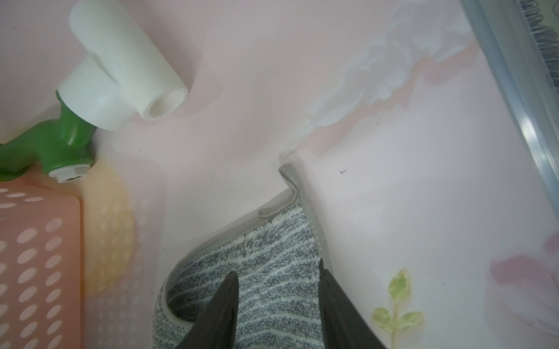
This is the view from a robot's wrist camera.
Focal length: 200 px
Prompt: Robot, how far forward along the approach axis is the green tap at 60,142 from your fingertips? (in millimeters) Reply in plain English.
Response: Ignoring sideways offset, the green tap at 60,142 is ahead of the fingertips along the gripper's axis by 73 millimeters.

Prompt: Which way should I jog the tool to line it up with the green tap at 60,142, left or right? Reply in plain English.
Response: Relative to my fingers, the green tap at 60,142 is on my left.

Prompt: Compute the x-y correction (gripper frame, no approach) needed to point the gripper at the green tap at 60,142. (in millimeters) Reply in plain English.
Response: Aligning the claw with the green tap at 60,142 in the end effector's frame takes 160 millimeters to the left and 42 millimeters up.

